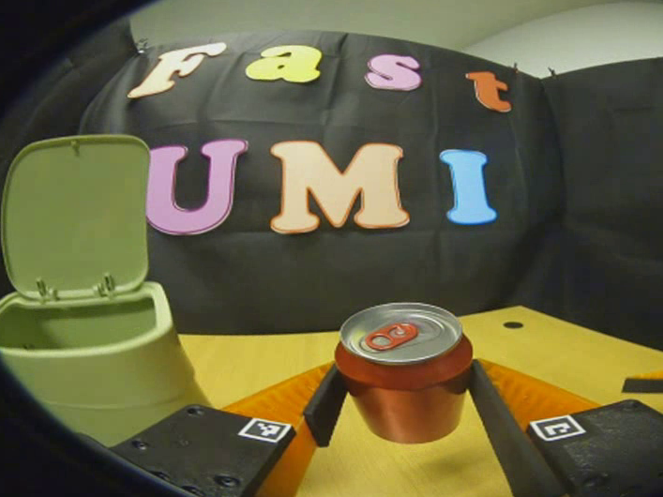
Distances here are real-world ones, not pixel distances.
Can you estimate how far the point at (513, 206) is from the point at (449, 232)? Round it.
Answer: About 24 cm
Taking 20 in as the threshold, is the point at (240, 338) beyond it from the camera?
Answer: Yes
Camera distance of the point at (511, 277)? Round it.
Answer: About 78 cm
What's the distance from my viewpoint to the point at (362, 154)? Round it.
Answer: About 75 cm
